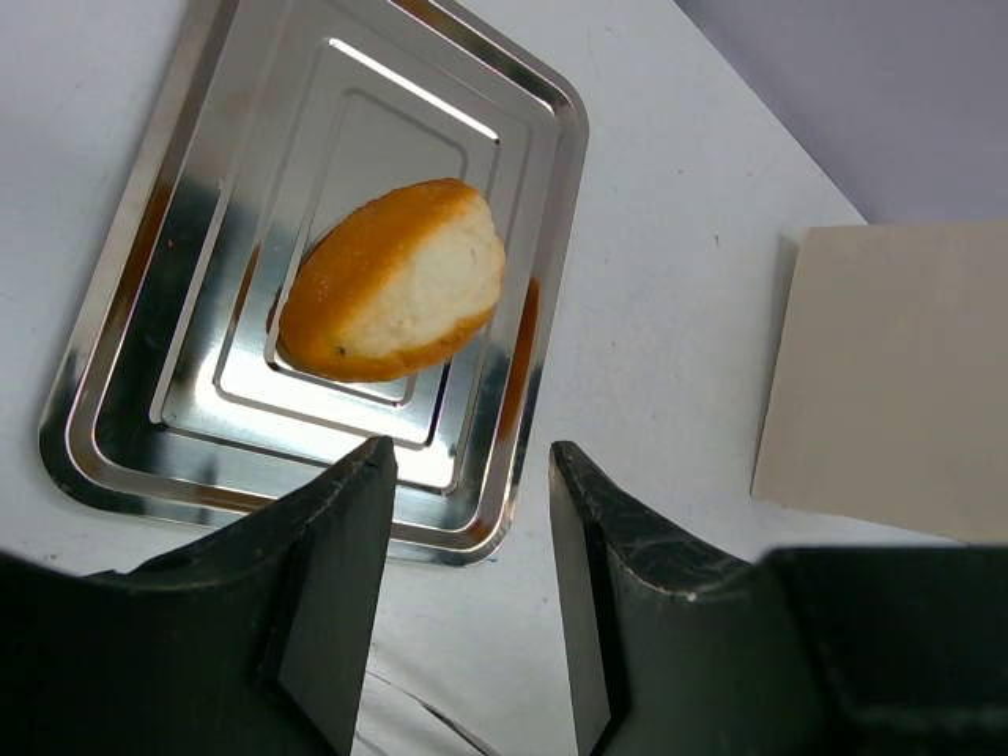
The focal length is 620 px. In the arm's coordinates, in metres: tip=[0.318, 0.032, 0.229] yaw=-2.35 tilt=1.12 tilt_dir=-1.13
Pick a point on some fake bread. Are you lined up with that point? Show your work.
Fake bread: pixel (394, 282)
Where the gripper would land if it went straight down: (251, 457)
Gap right in the picture ≈ 0.051 m
Gap up in the picture ≈ 0.088 m
Picture right, in the arm's axes = (cos(yaw), sin(yaw)) = (cos(-2.35), sin(-2.35)) = (-0.703, -0.711)
Picture up, in the arm's axes = (-sin(yaw), cos(yaw)) = (0.711, -0.703)
Move = gap right × picture right + gap up × picture up = 0.051 × (-0.703, -0.711) + 0.088 × (0.711, -0.703) = (0.027, -0.098) m
Target = tip + move = (0.318, 0.032) + (0.027, -0.098) = (0.345, -0.066) m
Distance to move = √(0.027² + (-0.098)²) = 0.102 m
Lined up (within 0.02 m)? 0.102 ≥ 0.02, so no
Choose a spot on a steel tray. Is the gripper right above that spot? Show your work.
Steel tray: pixel (96, 457)
Where the gripper would land if it went straight down: (251, 457)
Gap right in the picture ≈ -0.070 m
Gap up in the picture ≈ 0.000 m
Picture right, in the arm's axes = (cos(yaw), sin(yaw)) = (cos(-2.35), sin(-2.35)) = (-0.703, -0.711)
Picture up, in the arm's axes = (-sin(yaw), cos(yaw)) = (0.711, -0.703)
Move = gap right × picture right + gap up × picture up = -0.070 × (-0.703, -0.711) + 0.000 × (0.711, -0.703) = (0.049, 0.050) m
Target = tip + move = (0.318, 0.032) + (0.049, 0.050) = (0.367, 0.082) m
Distance to move = √(0.049² + 0.050²) = 0.070 m
Lined up (within 0.02 m)? 0.070 ≥ 0.02, so no
